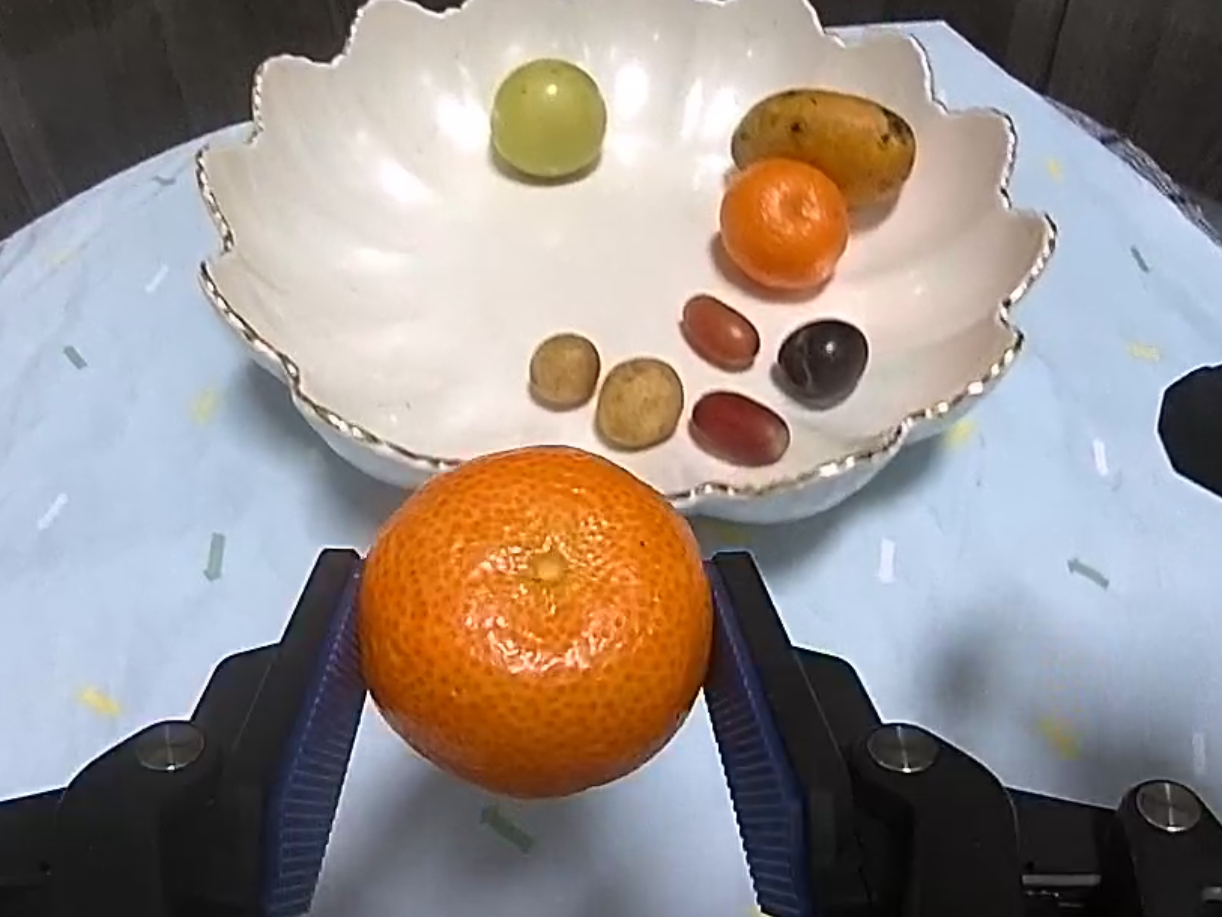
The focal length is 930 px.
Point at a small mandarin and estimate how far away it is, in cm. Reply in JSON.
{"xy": [782, 224], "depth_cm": 30.7}
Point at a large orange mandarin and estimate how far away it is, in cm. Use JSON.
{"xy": [534, 620], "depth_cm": 9.5}
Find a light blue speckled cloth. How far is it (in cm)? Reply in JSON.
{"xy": [65, 462], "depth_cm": 28.5}
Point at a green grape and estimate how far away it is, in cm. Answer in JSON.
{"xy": [546, 119], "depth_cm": 35.3}
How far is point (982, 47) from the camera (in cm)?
49.7
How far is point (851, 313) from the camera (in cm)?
31.5
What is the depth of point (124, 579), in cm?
25.4
